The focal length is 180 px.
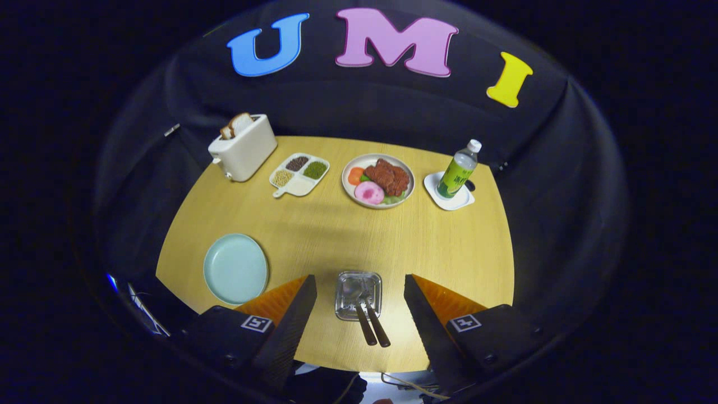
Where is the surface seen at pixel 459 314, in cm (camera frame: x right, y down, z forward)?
(5.4, 6.8, 7.7)

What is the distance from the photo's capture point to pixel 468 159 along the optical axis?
1.125 ft

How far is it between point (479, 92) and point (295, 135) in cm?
72.8

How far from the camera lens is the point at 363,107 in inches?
21.11

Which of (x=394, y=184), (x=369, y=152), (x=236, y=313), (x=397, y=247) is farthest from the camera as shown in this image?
(x=369, y=152)

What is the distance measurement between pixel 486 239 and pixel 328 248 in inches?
15.67

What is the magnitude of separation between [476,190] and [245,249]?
0.68 m

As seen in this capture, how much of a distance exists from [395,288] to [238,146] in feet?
1.92

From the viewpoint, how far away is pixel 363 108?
54.0 centimetres

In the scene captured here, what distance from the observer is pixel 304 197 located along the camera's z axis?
0.49 m

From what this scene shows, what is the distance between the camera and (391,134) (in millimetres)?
631

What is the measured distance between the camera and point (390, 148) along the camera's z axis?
0.61m

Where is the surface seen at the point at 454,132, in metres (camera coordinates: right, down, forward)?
(0.338, -0.328, 0.565)

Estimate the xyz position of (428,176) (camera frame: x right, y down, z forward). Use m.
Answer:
(0.194, -0.112, 0.513)

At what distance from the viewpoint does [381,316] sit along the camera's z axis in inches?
12.23

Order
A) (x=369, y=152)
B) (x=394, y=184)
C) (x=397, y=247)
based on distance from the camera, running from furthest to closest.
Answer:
(x=369, y=152), (x=394, y=184), (x=397, y=247)

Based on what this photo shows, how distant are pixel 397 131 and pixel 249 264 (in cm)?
67.2

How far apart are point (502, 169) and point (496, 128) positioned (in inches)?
12.82

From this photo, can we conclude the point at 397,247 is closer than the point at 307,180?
Yes

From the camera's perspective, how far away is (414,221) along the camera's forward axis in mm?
436

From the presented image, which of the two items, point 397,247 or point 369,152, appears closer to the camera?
point 397,247

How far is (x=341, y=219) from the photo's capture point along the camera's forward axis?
447mm

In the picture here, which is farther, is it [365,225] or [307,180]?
[307,180]
